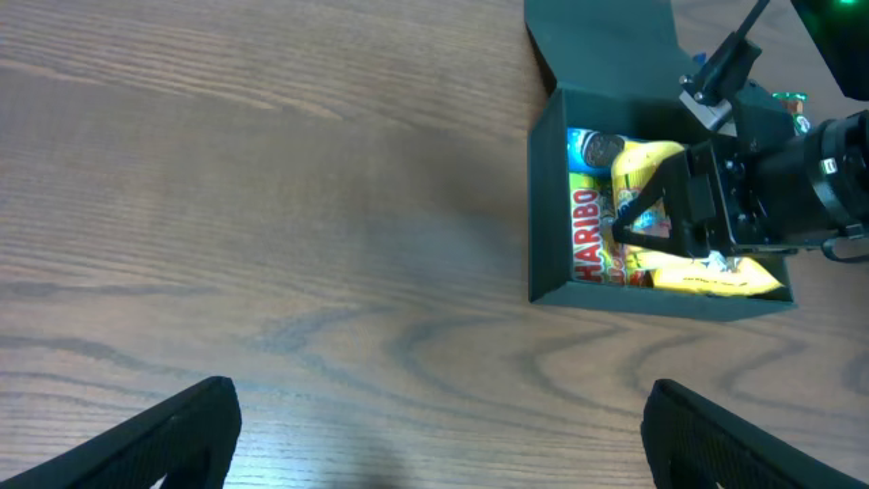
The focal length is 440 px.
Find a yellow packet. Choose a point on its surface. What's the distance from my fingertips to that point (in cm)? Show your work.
Where the fingertips would meet: pixel (433, 400), depth ≈ 9.5 cm
Yellow packet: pixel (725, 277), depth ≈ 36.4 cm
Forward = object depth - fingertip depth = 36.4 - 9.5 = 26.9 cm
Right of the fingertips ≈ 24.1 cm
Down from the fingertips ≈ -0.6 cm
Distance = √(forward² + right² + down²) = √(26.9² + 24.1² + (-0.6)²) = 36.1 cm
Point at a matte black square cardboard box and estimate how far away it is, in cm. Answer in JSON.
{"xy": [611, 74], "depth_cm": 43.7}
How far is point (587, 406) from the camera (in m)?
0.38
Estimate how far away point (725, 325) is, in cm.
42.5
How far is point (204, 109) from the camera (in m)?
0.42
